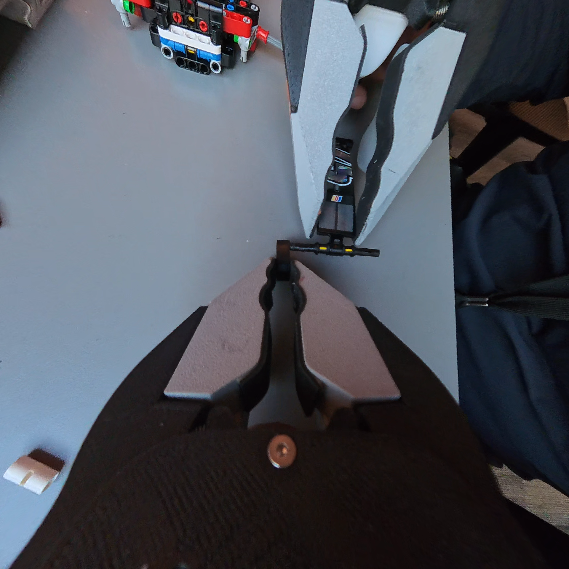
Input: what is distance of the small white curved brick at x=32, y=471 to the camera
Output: 98 millimetres
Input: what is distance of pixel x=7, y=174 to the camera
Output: 128 millimetres
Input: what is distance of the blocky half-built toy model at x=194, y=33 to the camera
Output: 157 millimetres
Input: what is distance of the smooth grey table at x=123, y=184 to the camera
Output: 142 millimetres
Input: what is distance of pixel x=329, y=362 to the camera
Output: 73 millimetres
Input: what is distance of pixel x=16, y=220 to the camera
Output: 124 millimetres
